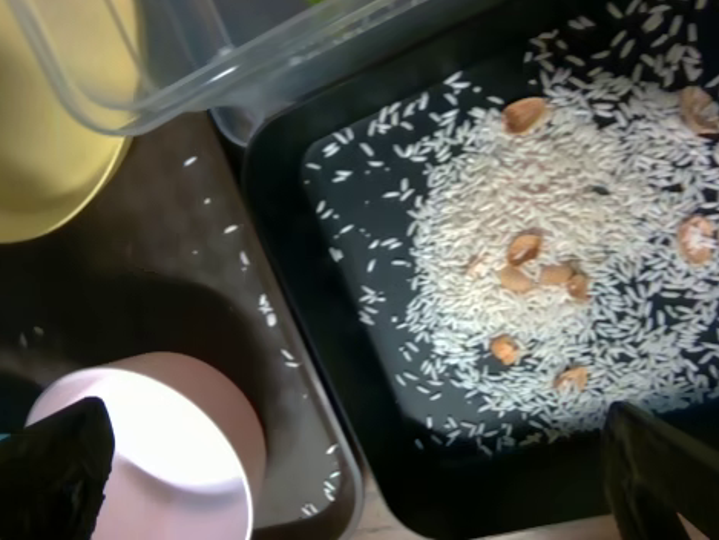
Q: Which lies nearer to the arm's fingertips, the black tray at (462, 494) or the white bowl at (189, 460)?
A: The black tray.
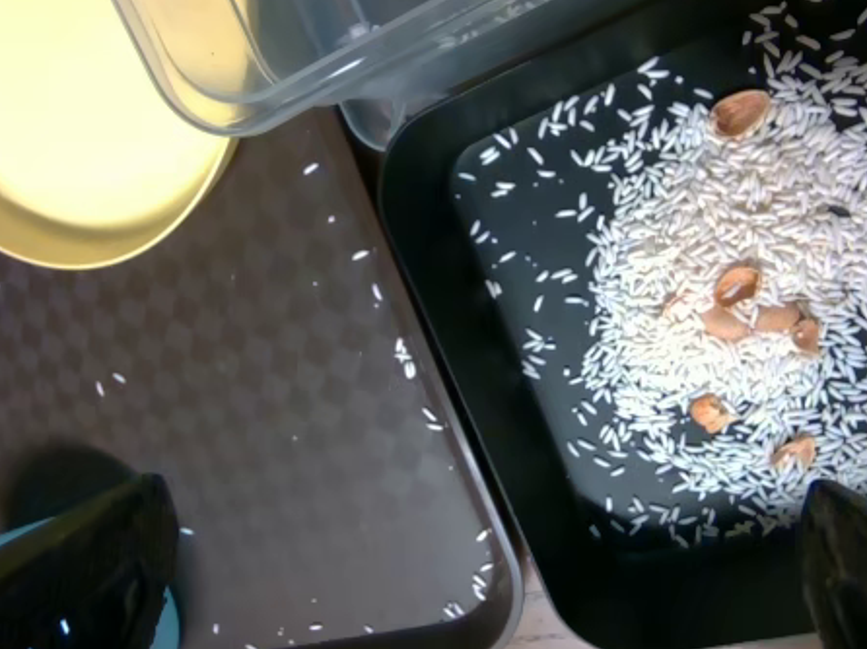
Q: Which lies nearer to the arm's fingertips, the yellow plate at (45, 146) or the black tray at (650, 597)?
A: The black tray.
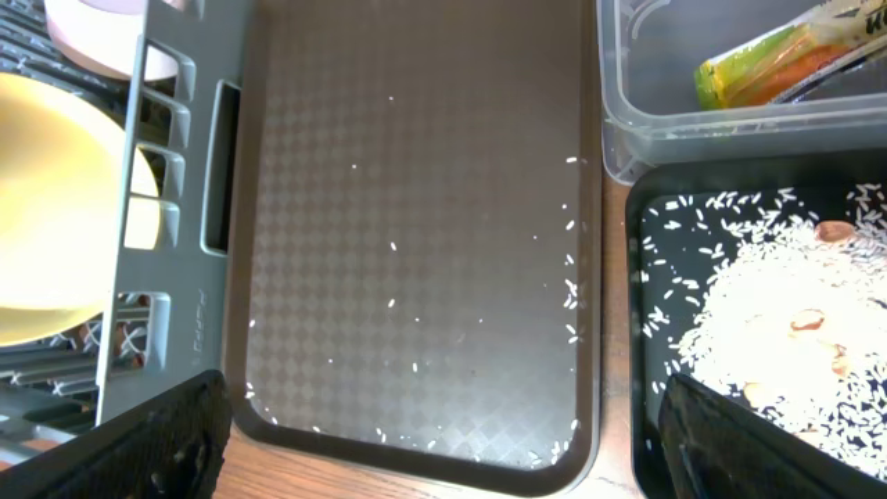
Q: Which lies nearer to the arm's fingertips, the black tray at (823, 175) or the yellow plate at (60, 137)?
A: The black tray.
